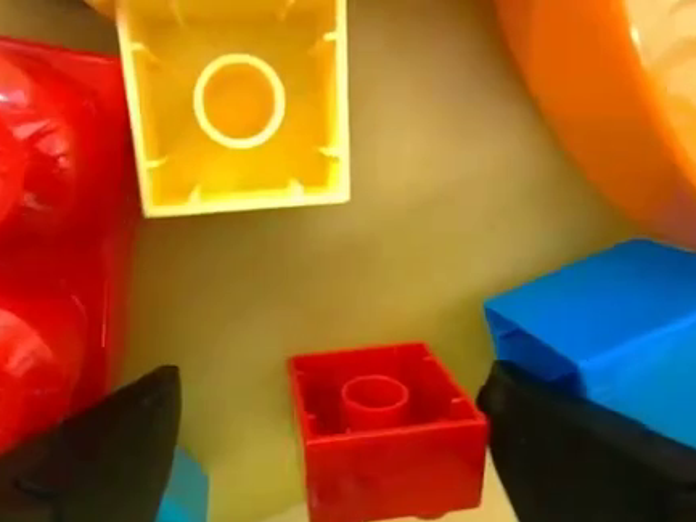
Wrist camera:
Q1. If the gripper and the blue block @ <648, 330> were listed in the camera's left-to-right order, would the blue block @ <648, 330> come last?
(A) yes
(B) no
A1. A

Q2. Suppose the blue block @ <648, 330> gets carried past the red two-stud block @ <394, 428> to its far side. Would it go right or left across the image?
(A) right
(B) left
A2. B

